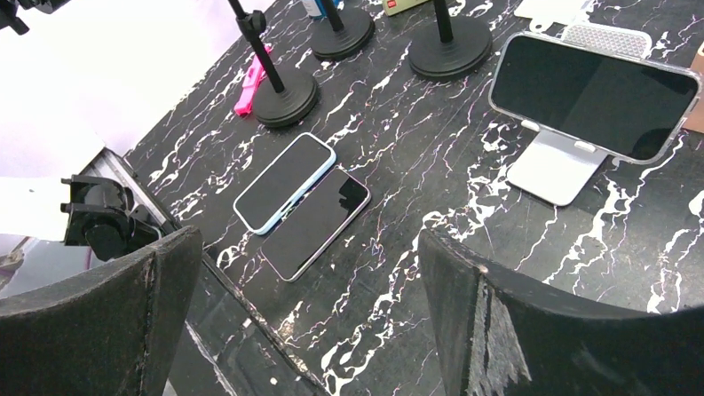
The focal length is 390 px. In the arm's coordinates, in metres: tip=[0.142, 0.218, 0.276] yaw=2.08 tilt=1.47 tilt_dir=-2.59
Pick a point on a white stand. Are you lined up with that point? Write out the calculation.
White stand: pixel (558, 162)
Where the gripper would land if it went straight down: (438, 354)
Gap right in the image ≈ 0.152 m
Gap up in the image ≈ 0.166 m
Image right, in the arm's axes = (cos(yaw), sin(yaw)) = (cos(2.08), sin(2.08)) = (-0.487, 0.873)
Image up, in the arm's axes = (-sin(yaw), cos(yaw)) = (-0.873, -0.487)
Move = gap right × image right + gap up × image up = 0.152 × (-0.487, 0.873) + 0.166 × (-0.873, -0.487) = (-0.219, 0.052) m
Goal = tip + move = (0.142, 0.218) + (-0.219, 0.052) = (-0.077, 0.270) m
Length of the move = √((-0.219)² + 0.052²) = 0.225 m
Lined up (within 0.02 m)? 0.225 ≥ 0.02, so no
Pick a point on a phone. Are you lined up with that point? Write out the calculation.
Phone: pixel (336, 201)
Where the gripper would land if it went straight down: (438, 354)
Gap right in the image ≈ -0.090 m
Gap up in the image ≈ 0.183 m
Image right, in the arm's axes = (cos(yaw), sin(yaw)) = (cos(2.08), sin(2.08)) = (-0.487, 0.873)
Image up, in the arm's axes = (-sin(yaw), cos(yaw)) = (-0.873, -0.487)
Move = gap right × image right + gap up × image up = -0.090 × (-0.487, 0.873) + 0.183 × (-0.873, -0.487) = (-0.116, -0.168) m
Goal = tip + move = (0.142, 0.218) + (-0.116, -0.168) = (0.026, 0.050) m
Length of the move = √((-0.116)² + (-0.168)²) = 0.204 m
Lined up (within 0.02 m)? 0.204 ≥ 0.02, so no
